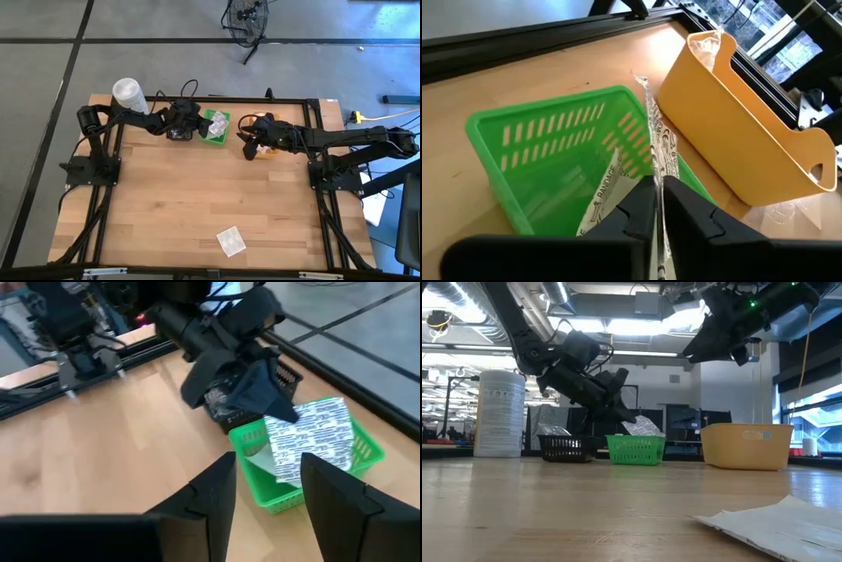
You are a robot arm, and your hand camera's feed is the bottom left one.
[request] please estimate depth for the green tray at column 365, row 457
In inches, please. Leave out the unit.
[reply] 12.0
[request] How much more must the gripper move forward for its fingers to be level with the flat white sachet at column 312, row 437? In inches, please. Leave out the unit.
[reply] 6.2
[request] How far across, left or right, is the green tray at column 365, row 457 from the jaws? In inches, please. Leave out the unit. Count right as positive.
[reply] 5.2
[request] does the gripper need to shift right to line up with the flat white sachet at column 312, row 437
[reply] yep
